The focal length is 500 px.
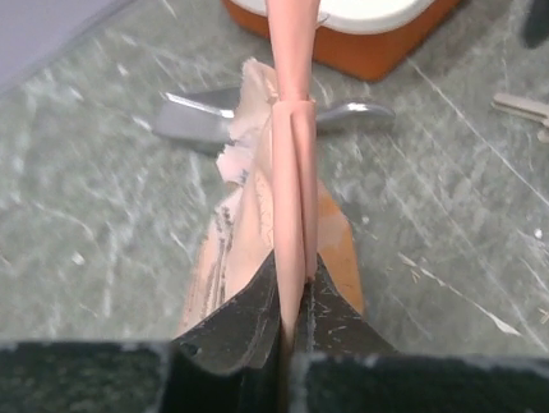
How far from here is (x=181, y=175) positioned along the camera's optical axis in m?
0.499

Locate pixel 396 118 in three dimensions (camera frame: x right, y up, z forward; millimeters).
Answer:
(122, 88, 488)

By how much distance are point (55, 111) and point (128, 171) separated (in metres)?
0.146

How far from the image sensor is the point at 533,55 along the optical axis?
0.502 meters

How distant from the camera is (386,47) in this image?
18.92 inches

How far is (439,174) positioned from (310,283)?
359 mm

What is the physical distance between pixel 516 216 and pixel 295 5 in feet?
1.119

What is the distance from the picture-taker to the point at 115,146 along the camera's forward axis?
0.539m

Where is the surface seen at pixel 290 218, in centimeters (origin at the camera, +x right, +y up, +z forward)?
(0.4, -0.3, 11.2)

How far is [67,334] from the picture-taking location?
42.5 cm

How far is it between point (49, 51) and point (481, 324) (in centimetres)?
60.4

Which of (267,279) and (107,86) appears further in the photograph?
(107,86)

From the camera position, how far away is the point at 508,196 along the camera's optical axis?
0.415 m

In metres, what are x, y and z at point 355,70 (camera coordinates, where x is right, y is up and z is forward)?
(0.085, 0.141, 0.515)

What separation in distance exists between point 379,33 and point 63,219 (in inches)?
13.70

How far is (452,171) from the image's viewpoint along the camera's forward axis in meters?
0.440

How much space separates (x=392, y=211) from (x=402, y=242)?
0.103 feet

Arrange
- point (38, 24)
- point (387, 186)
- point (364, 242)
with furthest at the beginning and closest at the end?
point (38, 24), point (387, 186), point (364, 242)

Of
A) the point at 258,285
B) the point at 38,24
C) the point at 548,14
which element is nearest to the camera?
the point at 258,285

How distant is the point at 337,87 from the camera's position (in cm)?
52.8

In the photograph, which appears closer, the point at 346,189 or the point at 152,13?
the point at 346,189

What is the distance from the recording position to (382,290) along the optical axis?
391 mm
